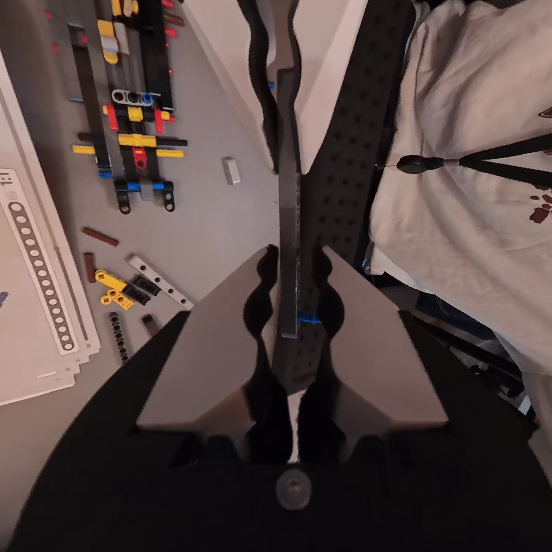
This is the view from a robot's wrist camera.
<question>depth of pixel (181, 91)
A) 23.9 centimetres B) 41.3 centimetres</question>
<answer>A)</answer>
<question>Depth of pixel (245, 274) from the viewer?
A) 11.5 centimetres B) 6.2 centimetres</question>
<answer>A)</answer>
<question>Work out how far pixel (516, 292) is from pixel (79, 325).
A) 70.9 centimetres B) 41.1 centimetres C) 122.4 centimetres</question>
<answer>B)</answer>
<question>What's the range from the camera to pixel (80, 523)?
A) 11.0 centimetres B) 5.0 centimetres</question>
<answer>B)</answer>
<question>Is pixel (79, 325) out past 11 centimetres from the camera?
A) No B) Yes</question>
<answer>B)</answer>
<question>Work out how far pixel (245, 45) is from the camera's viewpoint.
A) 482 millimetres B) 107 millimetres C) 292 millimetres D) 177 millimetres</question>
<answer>B)</answer>
